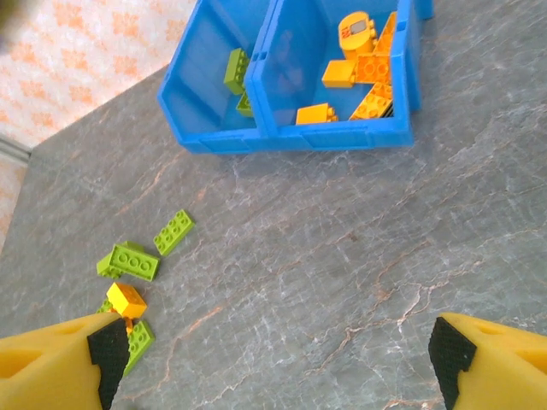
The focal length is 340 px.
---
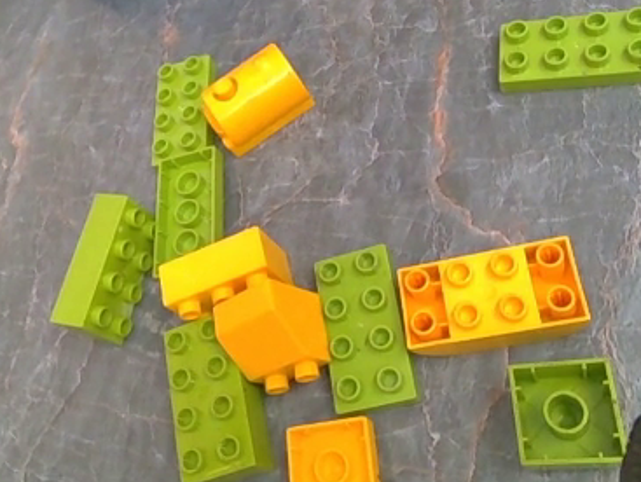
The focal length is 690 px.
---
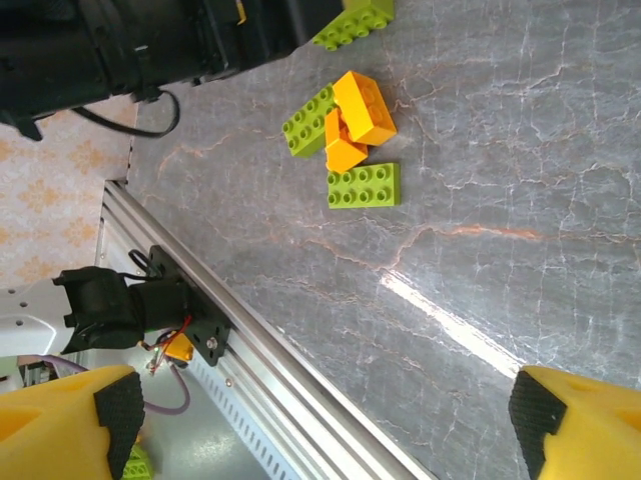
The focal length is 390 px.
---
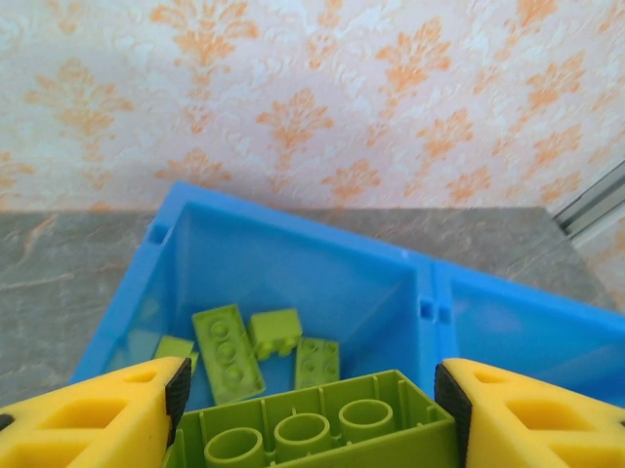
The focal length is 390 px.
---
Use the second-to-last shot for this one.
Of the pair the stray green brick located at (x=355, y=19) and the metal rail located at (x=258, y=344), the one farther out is the metal rail.
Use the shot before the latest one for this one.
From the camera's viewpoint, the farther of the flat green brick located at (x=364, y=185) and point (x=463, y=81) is the flat green brick located at (x=364, y=185).
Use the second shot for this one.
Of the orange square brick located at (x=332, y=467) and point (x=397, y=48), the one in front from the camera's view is the orange square brick located at (x=332, y=467).
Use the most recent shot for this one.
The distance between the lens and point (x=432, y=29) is 25.7cm.
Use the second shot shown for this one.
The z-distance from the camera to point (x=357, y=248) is 30.0cm.
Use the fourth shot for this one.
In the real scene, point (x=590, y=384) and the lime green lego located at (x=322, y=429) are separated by 26.7cm, point to point.
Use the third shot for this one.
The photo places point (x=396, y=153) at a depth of 29.3cm.
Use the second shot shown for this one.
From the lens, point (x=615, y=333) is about 25.3cm away.
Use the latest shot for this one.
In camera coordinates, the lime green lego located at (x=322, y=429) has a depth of 7.9cm.
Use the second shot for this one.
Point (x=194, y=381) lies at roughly 27.9cm from the camera.
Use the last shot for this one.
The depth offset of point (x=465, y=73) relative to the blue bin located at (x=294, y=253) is 7.0cm.
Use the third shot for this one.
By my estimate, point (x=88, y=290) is 40.4cm from the camera.
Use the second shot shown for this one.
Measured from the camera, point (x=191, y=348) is 28.6cm away.
